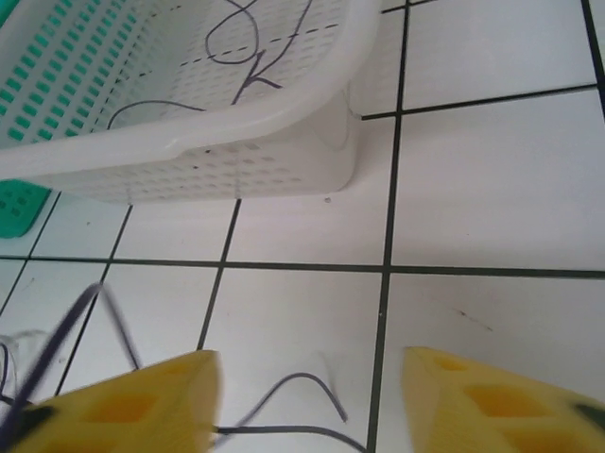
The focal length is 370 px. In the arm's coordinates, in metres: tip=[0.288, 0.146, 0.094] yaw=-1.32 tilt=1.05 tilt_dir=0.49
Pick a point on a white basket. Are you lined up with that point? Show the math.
White basket: pixel (80, 58)
Going straight down, the gripper lands at: (385, 403)
Gap right in the picture ≈ -0.188 m
Gap up in the picture ≈ 0.243 m
Picture right, in the arm's axes = (cos(yaw), sin(yaw)) = (cos(-1.32), sin(-1.32)) = (0.248, -0.969)
Picture up, in the arm's axes = (-sin(yaw), cos(yaw)) = (0.969, 0.248)
Move = gap right · picture right + gap up · picture up = -0.188 · (0.248, -0.969) + 0.243 · (0.969, 0.248) = (0.189, 0.242) m
Goal = tip + move = (0.288, 0.146) + (0.189, 0.242) = (0.477, 0.388) m
Length of the move = √(0.189² + 0.242²) = 0.307 m
Lined up (within 0.02 m)? 0.307 ≥ 0.02, so no
